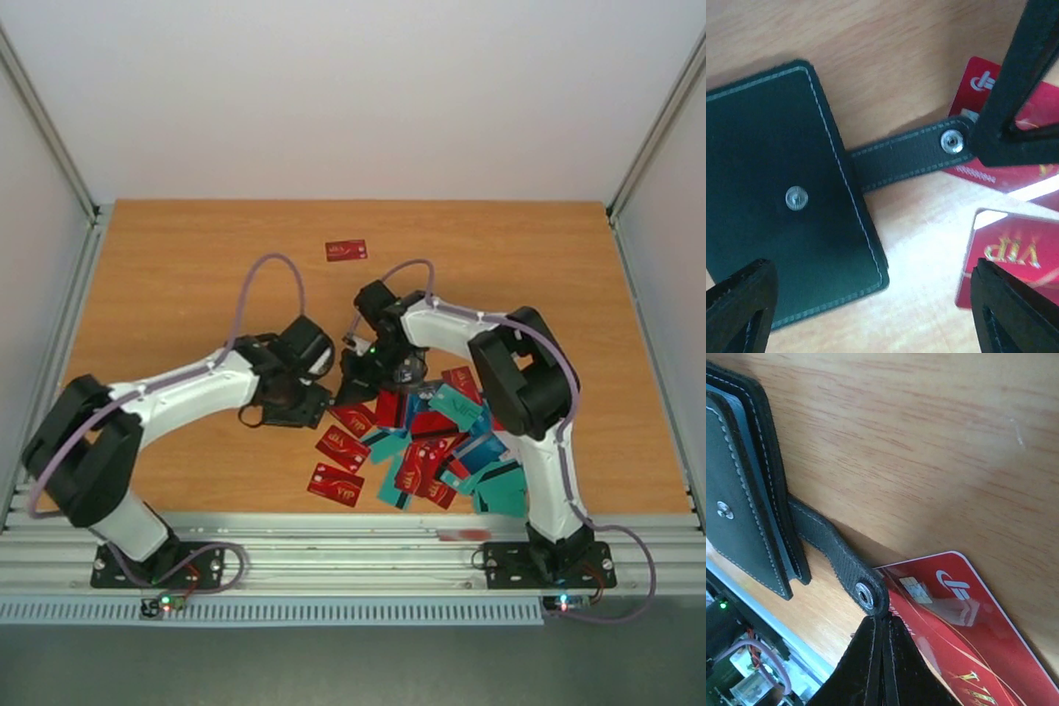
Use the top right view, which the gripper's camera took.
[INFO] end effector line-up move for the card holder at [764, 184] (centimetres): left 4.5 / up 1.7
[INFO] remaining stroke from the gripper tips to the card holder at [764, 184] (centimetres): 3.3
